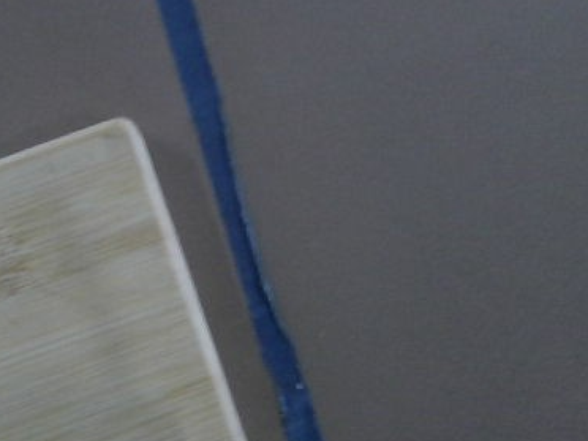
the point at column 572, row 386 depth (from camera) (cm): 21.6
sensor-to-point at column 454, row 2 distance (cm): 21.7
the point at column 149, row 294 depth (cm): 18.4
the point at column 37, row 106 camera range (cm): 19.8
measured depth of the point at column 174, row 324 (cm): 18.5
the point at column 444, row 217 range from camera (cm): 21.3
